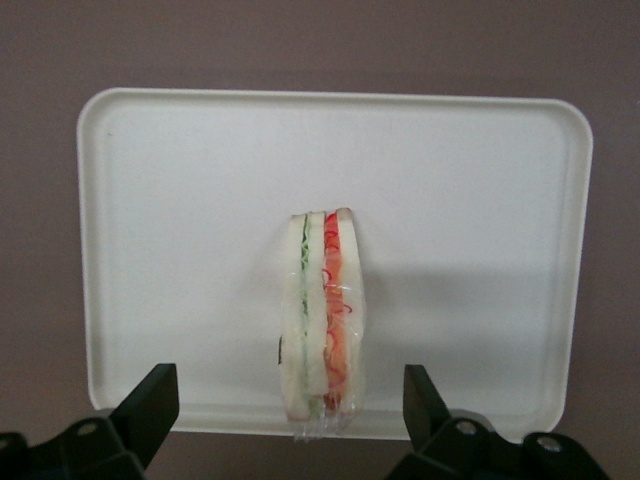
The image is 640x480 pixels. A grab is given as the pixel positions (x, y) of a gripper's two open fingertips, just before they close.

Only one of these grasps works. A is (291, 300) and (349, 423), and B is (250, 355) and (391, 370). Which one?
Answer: B

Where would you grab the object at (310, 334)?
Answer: [[262, 351], [380, 351]]

